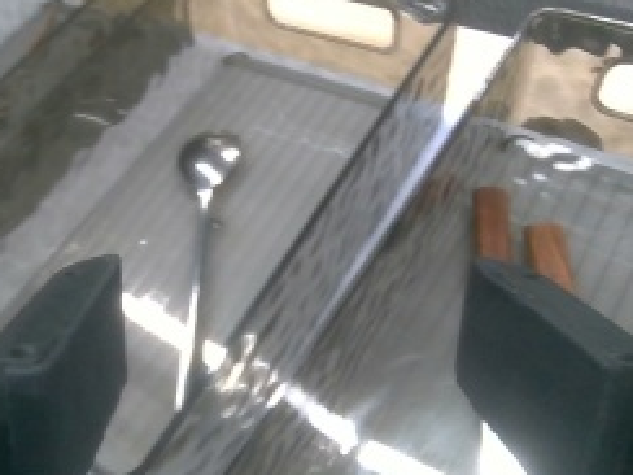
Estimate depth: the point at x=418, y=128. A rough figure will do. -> The camera is separated from the point at x=418, y=128 by 293 millimeters.
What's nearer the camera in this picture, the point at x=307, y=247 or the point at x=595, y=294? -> Comparing how far the point at x=307, y=247 and the point at x=595, y=294 are from the camera, the nearer is the point at x=307, y=247.
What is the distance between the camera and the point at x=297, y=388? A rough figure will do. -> Relative to the camera, the point at x=297, y=388 sits at a depth of 181 millimeters.
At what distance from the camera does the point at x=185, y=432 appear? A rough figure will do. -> The point at x=185, y=432 sits 171 millimeters from the camera.
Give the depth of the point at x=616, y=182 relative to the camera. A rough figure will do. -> The scene depth at the point at x=616, y=182 is 304 millimeters.
